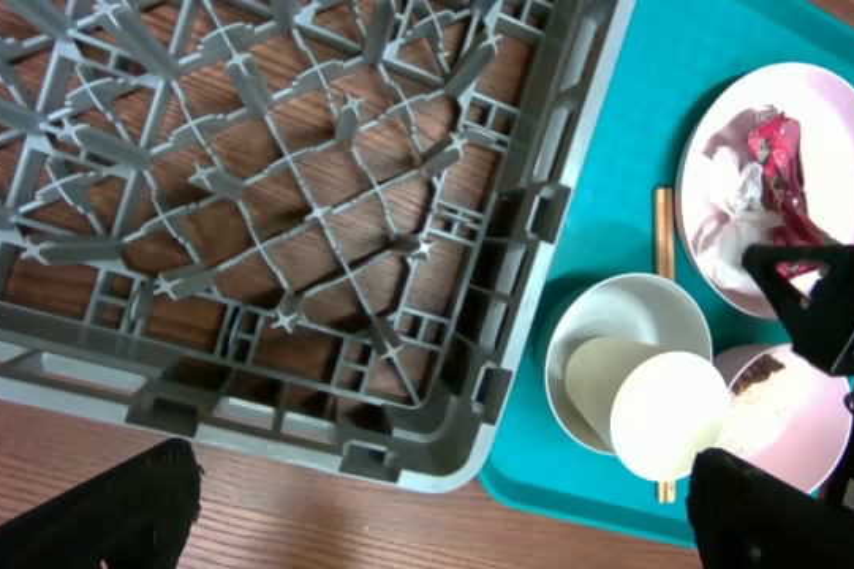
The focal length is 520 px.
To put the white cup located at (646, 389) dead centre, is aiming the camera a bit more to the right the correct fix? yes
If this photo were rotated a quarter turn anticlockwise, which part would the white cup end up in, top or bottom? top
